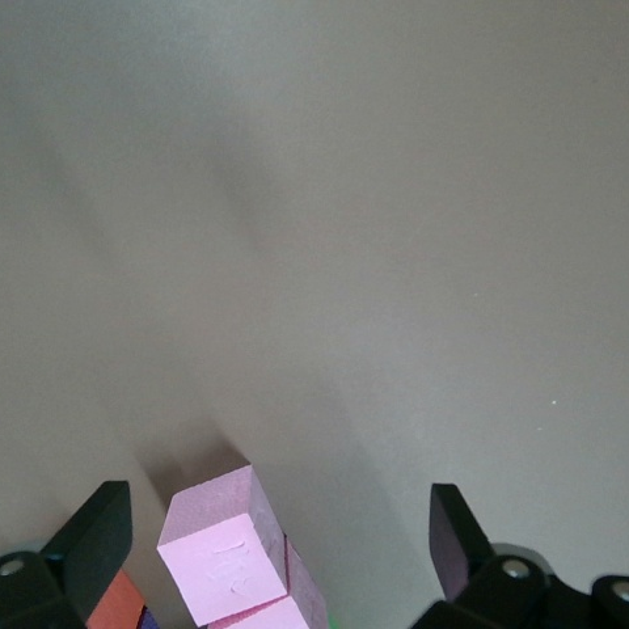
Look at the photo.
> Which way should the end effector shift to line up with the orange block at (119, 606), left or right?
left
> left/right distance from the fingertips to the pink block at (222, 540)
Measure in cm.
4.3 to the left
> If we only count the gripper's forward direction, how far is the pink block at (222, 540) from the fingertips? Measure in cm.
12.8
